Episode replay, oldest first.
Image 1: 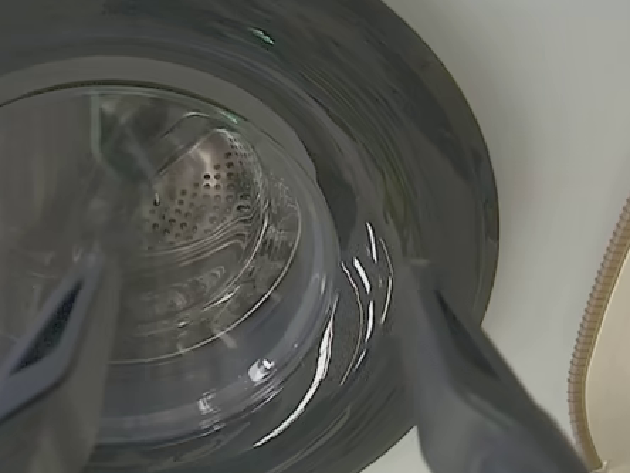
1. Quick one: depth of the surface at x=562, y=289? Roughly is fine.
0.53 m.
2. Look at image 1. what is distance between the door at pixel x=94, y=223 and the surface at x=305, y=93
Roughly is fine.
That's roughly 0.19 m.
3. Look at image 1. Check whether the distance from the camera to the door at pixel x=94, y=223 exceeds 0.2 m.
Yes.
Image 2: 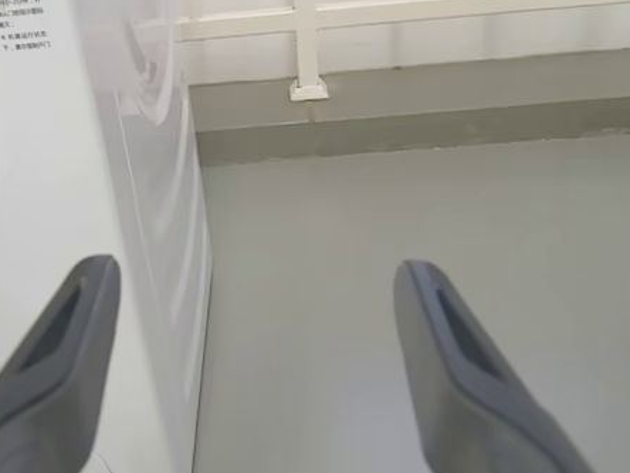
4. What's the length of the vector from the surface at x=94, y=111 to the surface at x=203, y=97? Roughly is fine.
The distance is about 0.90 m.
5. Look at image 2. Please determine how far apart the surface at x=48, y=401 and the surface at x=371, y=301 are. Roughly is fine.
Around 0.81 m.
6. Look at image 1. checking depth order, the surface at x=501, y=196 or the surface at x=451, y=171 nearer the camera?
The surface at x=451, y=171 is nearer.
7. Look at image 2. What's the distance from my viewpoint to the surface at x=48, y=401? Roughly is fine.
Close to 0.07 m.
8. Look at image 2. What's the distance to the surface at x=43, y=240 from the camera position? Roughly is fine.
Estimated at 0.44 m.
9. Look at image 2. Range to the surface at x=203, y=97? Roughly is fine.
1.27 m or so.
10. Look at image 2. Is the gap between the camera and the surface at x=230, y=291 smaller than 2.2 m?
Yes.
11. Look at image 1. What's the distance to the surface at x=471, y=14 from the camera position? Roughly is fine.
Close to 0.40 m.
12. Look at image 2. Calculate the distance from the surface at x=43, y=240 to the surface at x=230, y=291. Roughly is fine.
0.47 m
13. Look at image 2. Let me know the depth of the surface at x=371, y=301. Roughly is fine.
About 0.88 m from the camera.
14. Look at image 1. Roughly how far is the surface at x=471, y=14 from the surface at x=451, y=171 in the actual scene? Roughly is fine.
Around 0.09 m.
